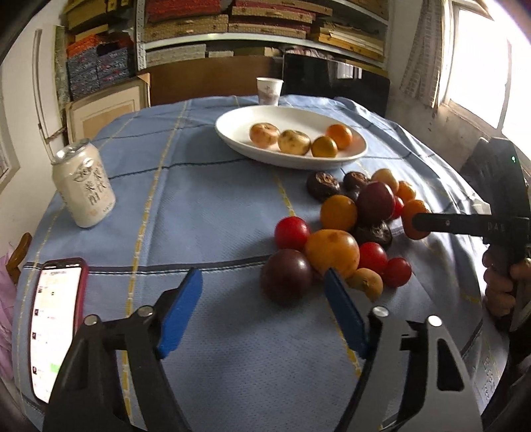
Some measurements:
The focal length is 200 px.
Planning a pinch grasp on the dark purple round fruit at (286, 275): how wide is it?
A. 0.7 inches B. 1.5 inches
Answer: B. 1.5 inches
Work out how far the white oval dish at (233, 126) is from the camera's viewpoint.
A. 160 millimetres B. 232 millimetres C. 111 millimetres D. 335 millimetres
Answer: D. 335 millimetres
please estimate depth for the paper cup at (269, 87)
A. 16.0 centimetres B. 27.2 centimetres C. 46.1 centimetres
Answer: C. 46.1 centimetres
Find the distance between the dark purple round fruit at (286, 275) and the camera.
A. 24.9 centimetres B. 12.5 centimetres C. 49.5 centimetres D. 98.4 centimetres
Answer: B. 12.5 centimetres
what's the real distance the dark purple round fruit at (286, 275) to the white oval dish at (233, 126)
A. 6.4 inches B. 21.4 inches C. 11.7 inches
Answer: C. 11.7 inches
